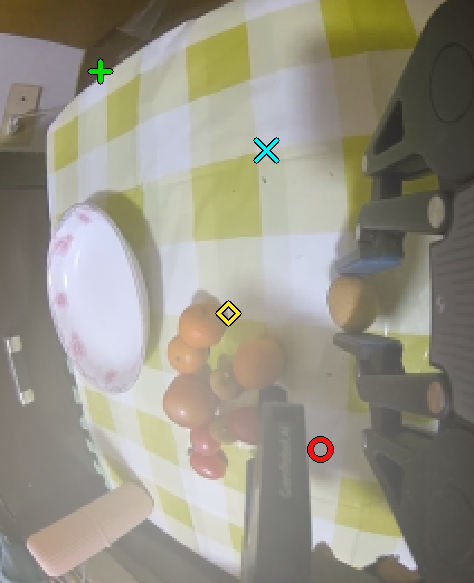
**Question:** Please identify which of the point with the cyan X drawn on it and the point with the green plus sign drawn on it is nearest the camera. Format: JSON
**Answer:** {"result": "point with the cyan X drawn on it"}

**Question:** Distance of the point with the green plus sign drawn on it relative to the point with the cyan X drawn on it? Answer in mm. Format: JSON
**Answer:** {"result_mm": 863}

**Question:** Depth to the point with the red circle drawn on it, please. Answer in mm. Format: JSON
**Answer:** {"result_mm": 199}

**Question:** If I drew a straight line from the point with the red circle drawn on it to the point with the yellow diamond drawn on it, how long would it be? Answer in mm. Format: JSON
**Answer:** {"result_mm": 119}

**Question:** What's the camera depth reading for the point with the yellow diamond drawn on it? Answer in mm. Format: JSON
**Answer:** {"result_mm": 227}

